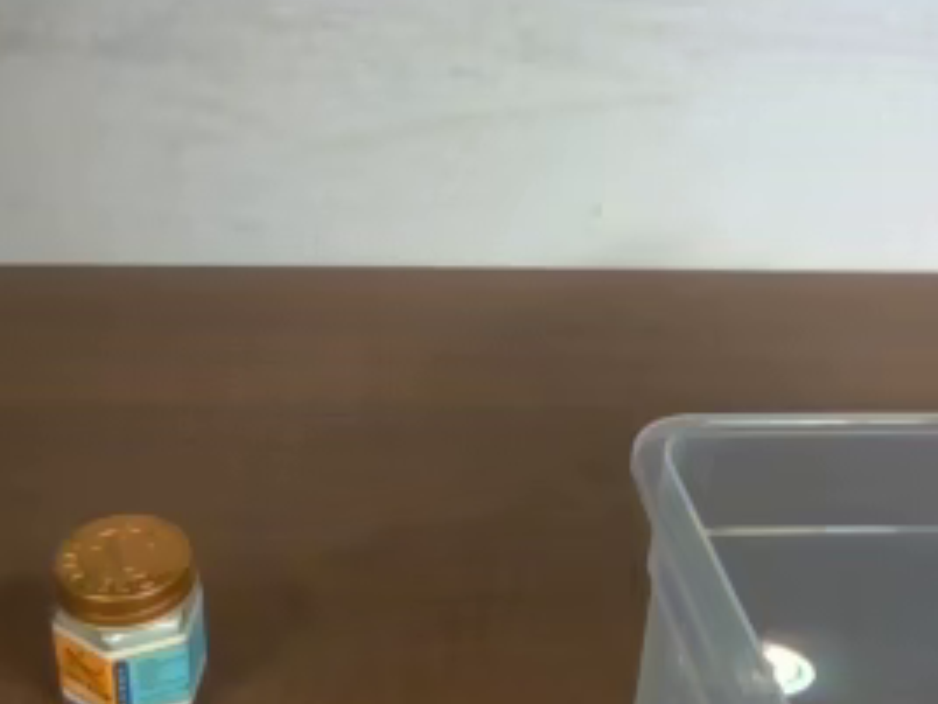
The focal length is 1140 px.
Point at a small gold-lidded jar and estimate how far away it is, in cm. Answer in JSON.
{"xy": [131, 593], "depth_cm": 31.9}
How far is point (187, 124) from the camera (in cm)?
60.2
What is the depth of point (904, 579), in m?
0.31
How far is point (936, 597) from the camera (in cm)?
31.3
